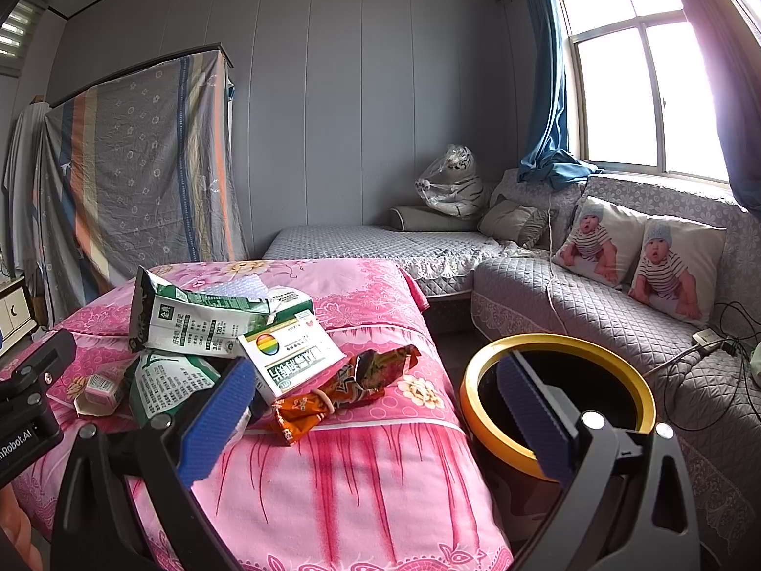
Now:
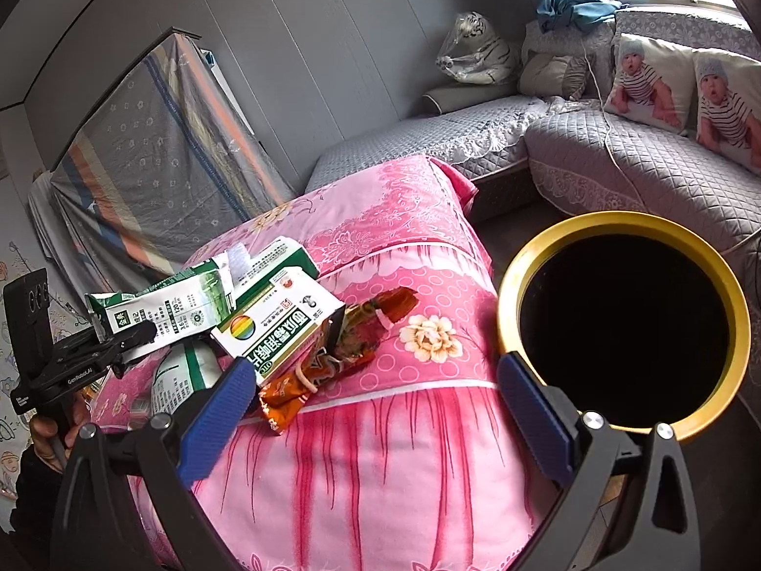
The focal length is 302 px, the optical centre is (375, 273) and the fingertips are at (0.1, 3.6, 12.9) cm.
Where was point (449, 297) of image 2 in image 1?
[429, 370]
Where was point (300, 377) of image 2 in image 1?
[323, 397]
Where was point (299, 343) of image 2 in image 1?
[314, 373]
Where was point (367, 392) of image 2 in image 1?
[377, 419]
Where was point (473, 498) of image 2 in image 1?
[470, 498]
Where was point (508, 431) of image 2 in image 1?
[478, 463]
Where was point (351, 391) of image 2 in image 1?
[362, 418]
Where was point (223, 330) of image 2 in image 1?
[250, 340]
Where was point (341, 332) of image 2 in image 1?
[371, 367]
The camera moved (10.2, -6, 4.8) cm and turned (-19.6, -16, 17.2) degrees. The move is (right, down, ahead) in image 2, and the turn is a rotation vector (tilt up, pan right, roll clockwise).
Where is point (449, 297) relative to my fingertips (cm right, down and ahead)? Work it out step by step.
Match in image 1: (429, 370)
Lens distortion: small
Without the rotation = (429, 370) rotated by (19.6, 16, -17.2) degrees = (532, 234)
Shift in x = 532 - 449 = 83 px
Pixels from centre = 532 - 375 = 157 px
Depth = (focal length · move right - pixels from centre · move ahead) / shift = (302 · 10.2 - 157 · 4.8) / 83 = (3080.4 - 753.6) / 83 = 2326.8 / 83 = 28.0 cm
Right of the camera ≈ 7.1 cm
Down from the camera ≈ 2.2 cm
Offset = (right, down, depth) - fingertips = (7.1, 2.2, 28.0) - (0.1, 3.6, 12.9) = (7.0, -1.4, 15.1) cm
Is that point where the fingertips would close? no
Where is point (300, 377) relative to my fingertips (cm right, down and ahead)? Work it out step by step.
Match in image 1: (323, 397)
Lens distortion: small
Without the rotation = (323, 397) rotated by (19.6, 16, -17.2) degrees = (430, 285)
Shift in x = 430 - 300 = 130 px
Pixels from centre = 430 - 375 = 55 px
Depth = (focal length · move right - pixels from centre · move ahead) / shift = (302 · 10.2 - 55 · 4.8) / 130 = (3080.4 - 264) / 130 = 2816.4 / 130 = 21.7 cm
Right of the camera ≈ -5.8 cm
Down from the camera ≈ 8.0 cm
Offset = (right, down, depth) - fingertips = (-5.8, 8.0, 21.7) - (0.1, 3.6, 12.9) = (-5.9, 4.4, 8.8) cm
Is that point where the fingertips would close? no
